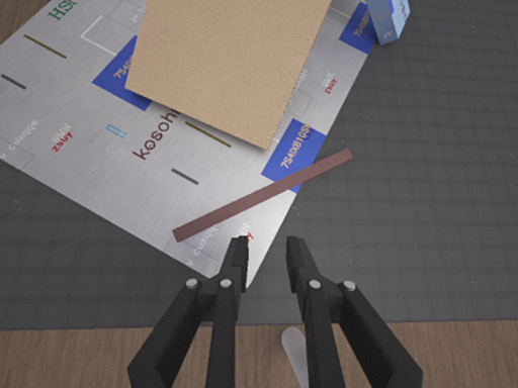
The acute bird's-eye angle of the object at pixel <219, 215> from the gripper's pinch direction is 27 degrees.
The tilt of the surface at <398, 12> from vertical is 50 degrees.
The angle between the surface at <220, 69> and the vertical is 62 degrees.
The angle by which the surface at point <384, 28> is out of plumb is 0 degrees.
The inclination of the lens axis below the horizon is 76 degrees.
